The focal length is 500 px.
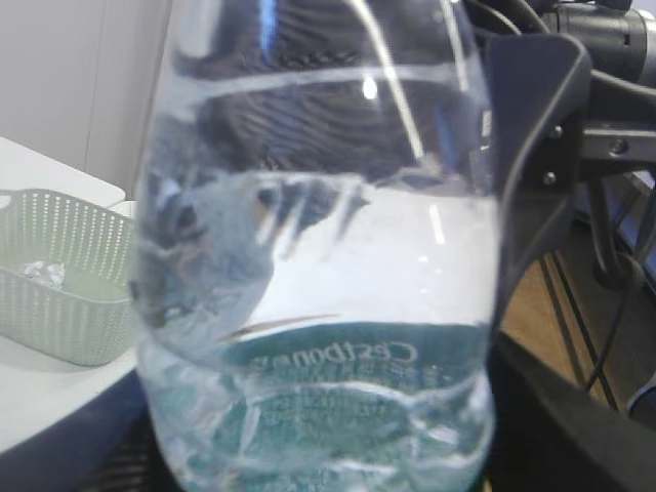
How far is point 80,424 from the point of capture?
77 mm

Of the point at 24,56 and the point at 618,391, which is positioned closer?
the point at 24,56

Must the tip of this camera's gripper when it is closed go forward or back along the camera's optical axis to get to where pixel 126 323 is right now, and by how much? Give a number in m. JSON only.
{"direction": "forward", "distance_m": 0.359}

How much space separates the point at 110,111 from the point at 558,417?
176.7 centimetres

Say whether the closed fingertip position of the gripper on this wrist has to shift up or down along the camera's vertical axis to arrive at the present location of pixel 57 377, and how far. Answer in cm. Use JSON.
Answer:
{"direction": "down", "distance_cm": 10.7}

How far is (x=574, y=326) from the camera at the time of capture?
2570 millimetres

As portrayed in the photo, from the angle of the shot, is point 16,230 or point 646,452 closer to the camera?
point 646,452

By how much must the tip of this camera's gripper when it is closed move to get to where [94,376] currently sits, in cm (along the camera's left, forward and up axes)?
(22.8, 36.8, -11.0)

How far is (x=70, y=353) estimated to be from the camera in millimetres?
481

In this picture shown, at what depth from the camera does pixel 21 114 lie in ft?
4.246

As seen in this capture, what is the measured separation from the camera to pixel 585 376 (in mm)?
2180

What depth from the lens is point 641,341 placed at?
102.83 inches

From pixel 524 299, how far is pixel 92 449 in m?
2.808

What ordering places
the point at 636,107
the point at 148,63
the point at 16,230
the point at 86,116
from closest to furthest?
the point at 636,107 < the point at 16,230 < the point at 86,116 < the point at 148,63

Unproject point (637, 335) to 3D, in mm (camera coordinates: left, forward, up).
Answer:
(-1617, 2671, -558)

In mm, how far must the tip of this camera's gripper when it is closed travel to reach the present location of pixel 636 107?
108

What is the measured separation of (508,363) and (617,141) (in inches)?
3.23

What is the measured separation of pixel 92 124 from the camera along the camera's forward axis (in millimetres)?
1577

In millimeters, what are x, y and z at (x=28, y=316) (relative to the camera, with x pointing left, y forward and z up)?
(274, 464, -79)

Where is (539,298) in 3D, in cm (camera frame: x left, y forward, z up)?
(-113.2, 272.7, -37.3)

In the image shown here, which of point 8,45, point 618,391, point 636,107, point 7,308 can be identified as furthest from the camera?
point 618,391

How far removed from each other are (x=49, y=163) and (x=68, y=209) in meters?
0.300

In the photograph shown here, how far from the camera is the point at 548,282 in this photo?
2966 millimetres

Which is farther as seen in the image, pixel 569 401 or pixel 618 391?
pixel 618 391

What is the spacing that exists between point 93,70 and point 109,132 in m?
0.247

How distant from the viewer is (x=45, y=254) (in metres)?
0.599

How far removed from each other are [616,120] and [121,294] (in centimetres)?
57.1
